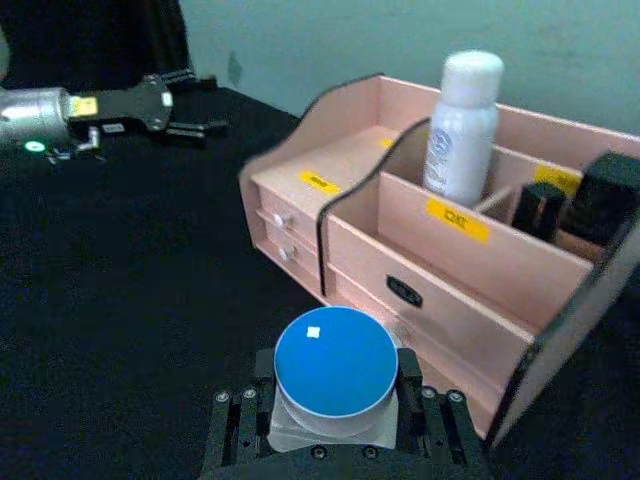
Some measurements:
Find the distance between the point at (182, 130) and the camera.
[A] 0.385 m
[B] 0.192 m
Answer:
[A]
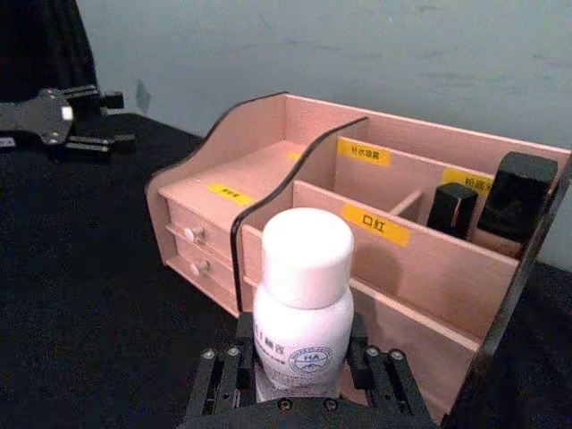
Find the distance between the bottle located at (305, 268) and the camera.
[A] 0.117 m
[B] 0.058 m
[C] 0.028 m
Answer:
[A]
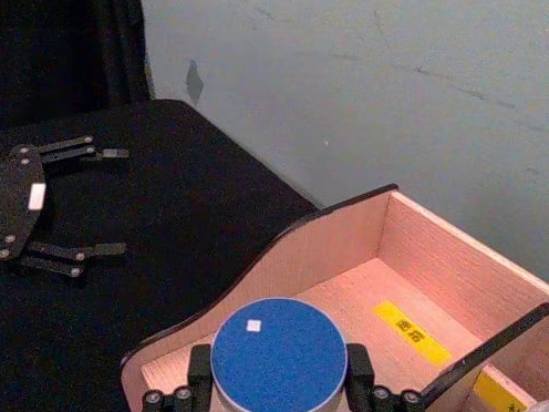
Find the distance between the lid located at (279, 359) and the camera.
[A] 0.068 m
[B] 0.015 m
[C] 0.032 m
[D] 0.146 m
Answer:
[D]
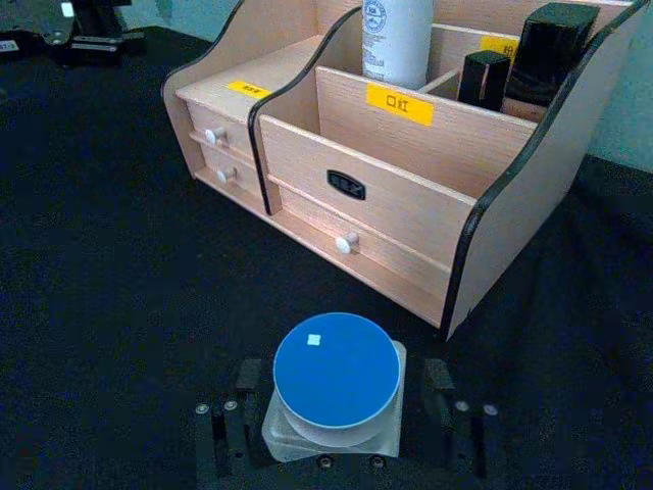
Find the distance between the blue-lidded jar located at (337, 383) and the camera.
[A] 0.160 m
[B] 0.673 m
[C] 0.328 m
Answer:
[A]
